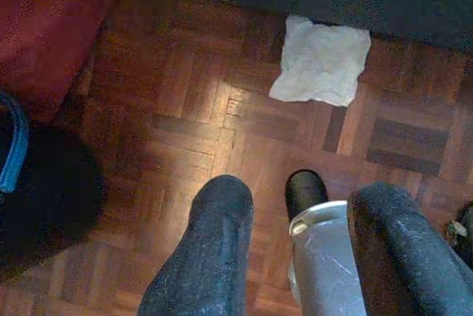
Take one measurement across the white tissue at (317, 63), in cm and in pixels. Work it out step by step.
Real size ≈ 13.7 cm
Edge pixels: (282, 55), (359, 74)
Size in pixels = √((359 − 282)² + (74 − 55)²) = 79 px
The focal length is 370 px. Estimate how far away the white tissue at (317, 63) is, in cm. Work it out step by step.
Depth = focal length × real size / size in pixels = 370 × 13.7 / 79 = 64.2 cm
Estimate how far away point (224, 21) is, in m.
0.654
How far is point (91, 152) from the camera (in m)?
0.677
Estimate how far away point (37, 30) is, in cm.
52.0
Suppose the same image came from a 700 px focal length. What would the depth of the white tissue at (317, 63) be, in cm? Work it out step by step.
Depth = focal length × real size / size in pixels = 700 × 13.7 / 79 = 121.4 cm
